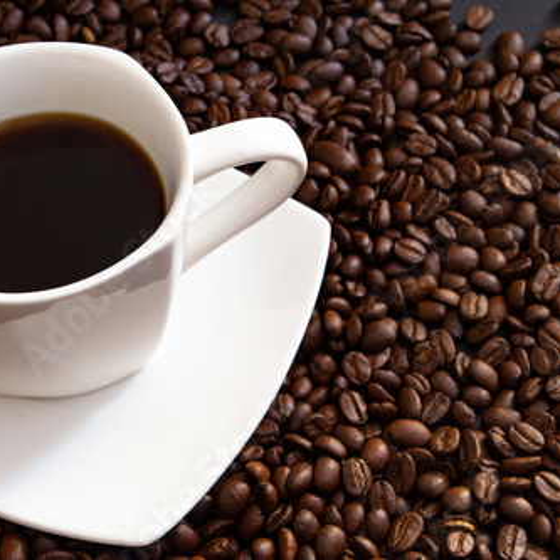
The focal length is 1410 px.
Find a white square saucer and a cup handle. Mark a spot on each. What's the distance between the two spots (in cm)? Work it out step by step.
White square saucer: at (93, 433), depth ~ 36.9 cm
Cup handle: at (253, 189), depth ~ 34.8 cm
Offset in the image plane ~ 7.4 cm
Depth offset = 36.9 - 34.8 = 2.1 cm
Straight-line distance = sqrt(offset in the image plane**2 + depth offset**2) = sqrt(7.4**2 + 2.1**2) = 7.7 cm
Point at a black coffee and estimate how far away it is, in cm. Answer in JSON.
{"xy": [37, 204], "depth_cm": 35.4}
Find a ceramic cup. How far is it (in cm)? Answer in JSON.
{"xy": [110, 296], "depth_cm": 32.1}
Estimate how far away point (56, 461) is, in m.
0.366
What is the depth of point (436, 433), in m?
0.405
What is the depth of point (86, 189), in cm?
35.4
